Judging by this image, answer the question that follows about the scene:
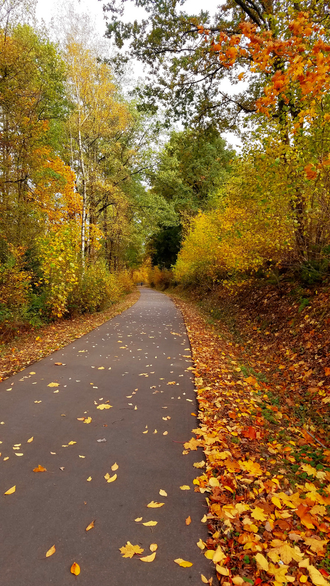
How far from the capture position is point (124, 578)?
1882mm

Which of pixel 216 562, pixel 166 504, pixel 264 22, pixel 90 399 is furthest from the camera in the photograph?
pixel 264 22

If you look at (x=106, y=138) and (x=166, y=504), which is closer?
(x=166, y=504)

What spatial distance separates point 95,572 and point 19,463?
1.52m

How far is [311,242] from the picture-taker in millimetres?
6543

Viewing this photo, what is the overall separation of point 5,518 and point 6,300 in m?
6.84

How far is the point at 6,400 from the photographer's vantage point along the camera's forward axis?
4309mm

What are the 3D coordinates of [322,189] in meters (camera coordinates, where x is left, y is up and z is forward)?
(-3.04, 2.01, 5.29)

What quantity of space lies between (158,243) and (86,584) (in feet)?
99.5

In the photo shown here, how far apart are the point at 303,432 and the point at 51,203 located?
1078 cm

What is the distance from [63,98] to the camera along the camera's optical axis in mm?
13531

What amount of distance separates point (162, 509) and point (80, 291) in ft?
32.1

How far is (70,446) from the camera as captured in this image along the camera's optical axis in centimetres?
327

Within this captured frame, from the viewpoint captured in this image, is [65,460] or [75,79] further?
[75,79]

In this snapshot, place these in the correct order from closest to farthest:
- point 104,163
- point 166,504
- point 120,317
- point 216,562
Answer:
1. point 216,562
2. point 166,504
3. point 120,317
4. point 104,163

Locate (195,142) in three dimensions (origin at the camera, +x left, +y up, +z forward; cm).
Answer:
(-121, 592, 1077)

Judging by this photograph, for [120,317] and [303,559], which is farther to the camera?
[120,317]

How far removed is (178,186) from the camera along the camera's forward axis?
81.1 feet

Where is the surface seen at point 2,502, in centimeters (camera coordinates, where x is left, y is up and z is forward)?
(146, -188, 246)

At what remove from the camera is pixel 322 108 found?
5297 mm

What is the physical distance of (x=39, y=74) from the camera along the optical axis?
9.66 meters

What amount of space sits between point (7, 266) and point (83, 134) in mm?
8981

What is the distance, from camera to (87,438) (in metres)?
3.43
